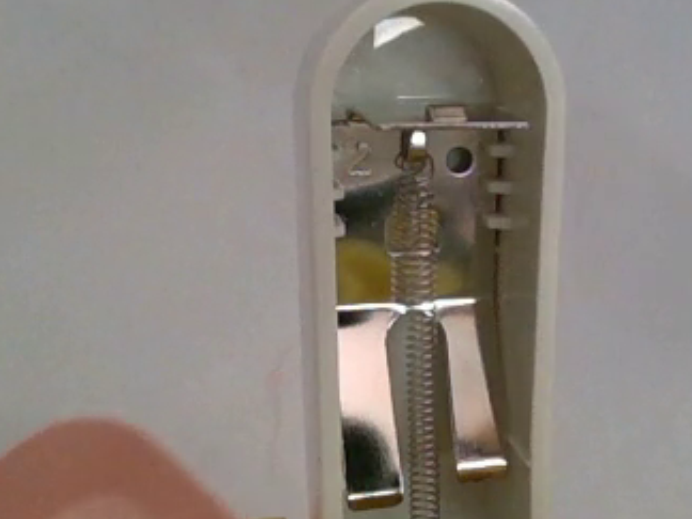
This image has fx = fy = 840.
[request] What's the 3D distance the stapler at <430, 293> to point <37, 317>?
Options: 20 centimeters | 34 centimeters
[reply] 20 centimeters
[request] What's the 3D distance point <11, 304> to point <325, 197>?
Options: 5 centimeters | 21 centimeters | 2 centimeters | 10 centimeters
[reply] 21 centimeters
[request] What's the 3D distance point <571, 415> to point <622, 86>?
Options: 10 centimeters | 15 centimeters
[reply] 15 centimeters
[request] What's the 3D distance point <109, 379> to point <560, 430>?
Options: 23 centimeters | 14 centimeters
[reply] 14 centimeters
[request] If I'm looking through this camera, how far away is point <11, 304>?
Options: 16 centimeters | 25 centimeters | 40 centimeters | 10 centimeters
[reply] 25 centimeters
